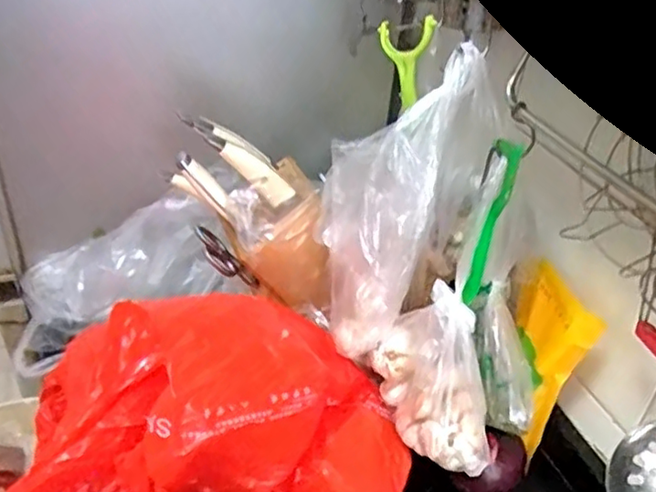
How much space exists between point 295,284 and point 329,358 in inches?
5.09

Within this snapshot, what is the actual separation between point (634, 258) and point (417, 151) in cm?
20.3

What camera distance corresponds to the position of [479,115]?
0.551m

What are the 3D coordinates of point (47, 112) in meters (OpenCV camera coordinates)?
(-0.342, -0.163, 0.772)

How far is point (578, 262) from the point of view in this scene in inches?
25.66

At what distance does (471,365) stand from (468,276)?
0.088m

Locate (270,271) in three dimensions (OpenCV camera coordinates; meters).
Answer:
(-0.062, 0.027, 0.689)

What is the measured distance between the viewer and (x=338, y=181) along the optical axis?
0.591m

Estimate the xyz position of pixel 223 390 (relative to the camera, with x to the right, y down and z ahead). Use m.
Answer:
(-0.079, 0.109, 0.478)

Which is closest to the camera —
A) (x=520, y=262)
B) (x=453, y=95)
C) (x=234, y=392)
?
(x=234, y=392)

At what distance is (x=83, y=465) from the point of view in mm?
531

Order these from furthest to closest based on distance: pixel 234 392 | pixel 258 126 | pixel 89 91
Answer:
pixel 258 126 > pixel 89 91 > pixel 234 392

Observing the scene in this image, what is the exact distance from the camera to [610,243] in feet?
1.775

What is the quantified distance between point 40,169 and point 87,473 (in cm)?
44.1

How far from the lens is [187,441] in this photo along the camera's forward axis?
46.9 centimetres

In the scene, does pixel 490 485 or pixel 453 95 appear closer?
pixel 453 95

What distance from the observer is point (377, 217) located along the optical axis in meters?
0.566

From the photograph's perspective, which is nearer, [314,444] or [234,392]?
[234,392]

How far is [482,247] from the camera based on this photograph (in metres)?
0.540

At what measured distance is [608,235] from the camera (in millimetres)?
540

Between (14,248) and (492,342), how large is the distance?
0.625m

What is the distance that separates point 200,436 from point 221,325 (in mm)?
85

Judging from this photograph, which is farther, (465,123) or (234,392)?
(465,123)
